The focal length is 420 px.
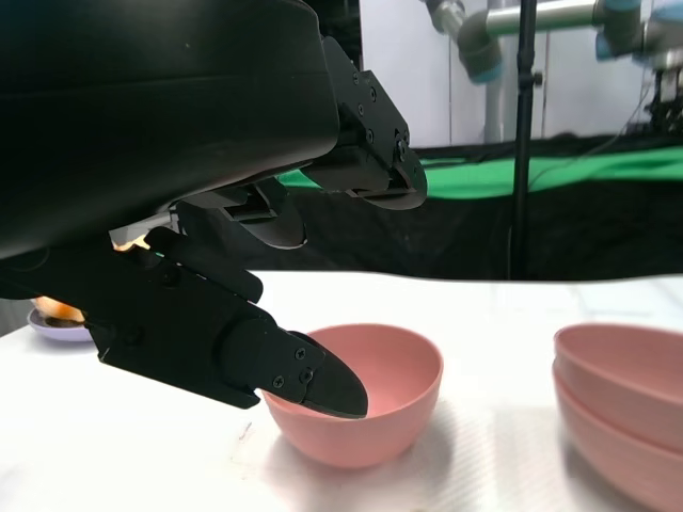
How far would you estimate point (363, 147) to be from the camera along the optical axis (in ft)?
0.411

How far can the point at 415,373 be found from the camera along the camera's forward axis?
0.302 m

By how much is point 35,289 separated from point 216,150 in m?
0.038

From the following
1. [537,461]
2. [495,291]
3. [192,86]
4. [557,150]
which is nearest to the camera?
[192,86]

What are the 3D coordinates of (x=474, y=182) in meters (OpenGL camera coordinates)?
(0.247, 0.142, -0.822)

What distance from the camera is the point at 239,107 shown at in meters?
0.077

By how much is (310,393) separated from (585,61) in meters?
2.432

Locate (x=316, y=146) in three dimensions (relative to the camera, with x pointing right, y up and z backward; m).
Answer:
(-0.007, 0.025, -0.096)

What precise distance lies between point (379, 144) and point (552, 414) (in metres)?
0.252

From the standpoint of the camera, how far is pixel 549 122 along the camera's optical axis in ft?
7.000

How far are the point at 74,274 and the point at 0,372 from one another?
1.522 feet

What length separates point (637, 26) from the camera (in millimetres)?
1279

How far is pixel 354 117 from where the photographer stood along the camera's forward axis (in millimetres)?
118

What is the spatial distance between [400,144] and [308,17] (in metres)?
0.057

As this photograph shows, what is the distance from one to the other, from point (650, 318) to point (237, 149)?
18.29 inches

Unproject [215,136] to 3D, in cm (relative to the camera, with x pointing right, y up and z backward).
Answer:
(-2.3, 2.1, -7.3)

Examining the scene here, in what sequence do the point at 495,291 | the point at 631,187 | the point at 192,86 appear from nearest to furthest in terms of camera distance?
the point at 192,86 < the point at 495,291 < the point at 631,187

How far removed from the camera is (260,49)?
8.1cm

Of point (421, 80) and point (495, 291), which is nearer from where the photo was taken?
point (495, 291)

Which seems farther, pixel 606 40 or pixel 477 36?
pixel 477 36

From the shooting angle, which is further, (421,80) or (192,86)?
(421,80)

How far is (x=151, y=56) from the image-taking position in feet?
0.210

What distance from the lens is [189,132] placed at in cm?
6.9
